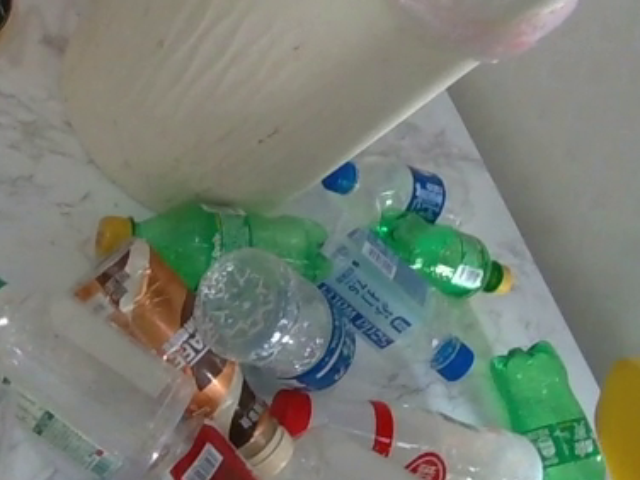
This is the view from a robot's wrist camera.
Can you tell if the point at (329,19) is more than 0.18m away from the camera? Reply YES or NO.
YES
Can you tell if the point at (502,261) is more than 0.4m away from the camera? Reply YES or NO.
YES
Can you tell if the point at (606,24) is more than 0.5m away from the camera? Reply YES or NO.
YES
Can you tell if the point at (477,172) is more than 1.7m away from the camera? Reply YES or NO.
NO
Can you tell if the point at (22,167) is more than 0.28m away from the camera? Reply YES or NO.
YES
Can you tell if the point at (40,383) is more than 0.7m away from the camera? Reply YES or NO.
NO
